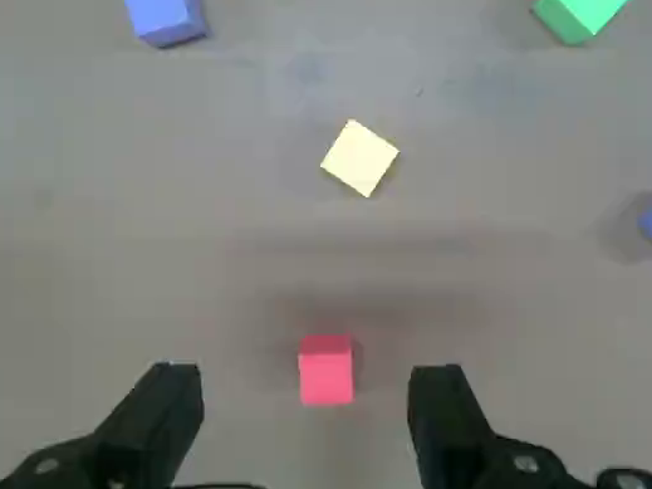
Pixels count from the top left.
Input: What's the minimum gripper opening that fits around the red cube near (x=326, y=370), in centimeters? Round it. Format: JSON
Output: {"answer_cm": 6}
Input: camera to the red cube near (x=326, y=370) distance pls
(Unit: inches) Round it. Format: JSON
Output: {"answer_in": 22}
